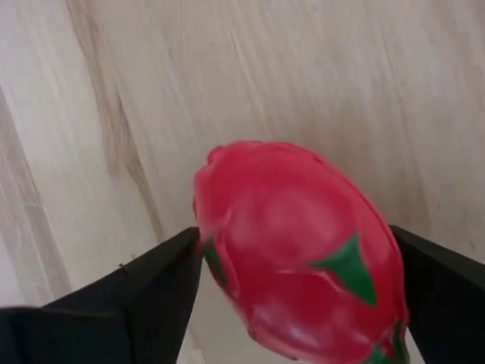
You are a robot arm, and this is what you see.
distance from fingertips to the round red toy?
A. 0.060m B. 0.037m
B
